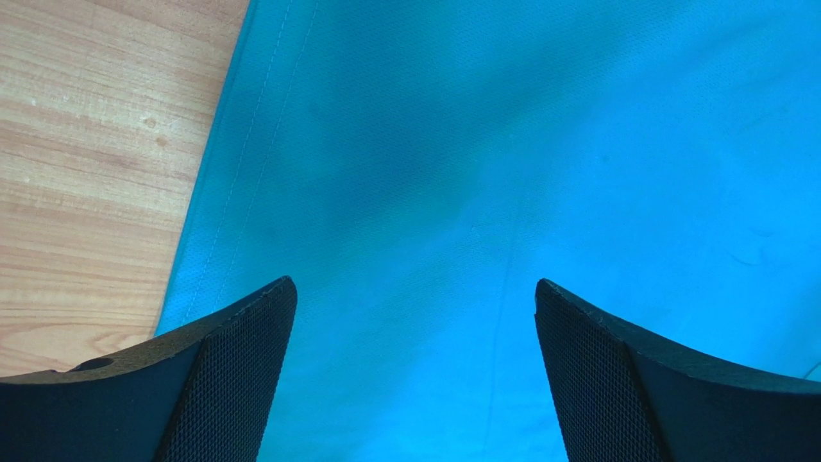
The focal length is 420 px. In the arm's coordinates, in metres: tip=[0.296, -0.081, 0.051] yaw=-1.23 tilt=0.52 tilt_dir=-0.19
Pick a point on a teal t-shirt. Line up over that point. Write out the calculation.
Teal t-shirt: at (578, 144)
Where the gripper would land: (387, 236)
Gap right in the image: about 0.092 m
Gap up in the image: about 0.037 m
Image right, in the arm's axes = (cos(yaw), sin(yaw)) = (cos(-1.23), sin(-1.23)) = (0.334, -0.942)
Image up, in the arm's axes = (-sin(yaw), cos(yaw)) = (0.942, 0.334)
Move = gap right * image right + gap up * image up = 0.092 * (0.334, -0.942) + 0.037 * (0.942, 0.334) = (0.066, -0.074) m
Target = tip + move = (0.296, -0.081) + (0.066, -0.074) = (0.362, -0.155) m
Length of the move = sqrt(0.066^2 + (-0.074)^2) = 0.099 m
Lined up to begin with (within 0.02 m)? 0.099 >= 0.02, so no
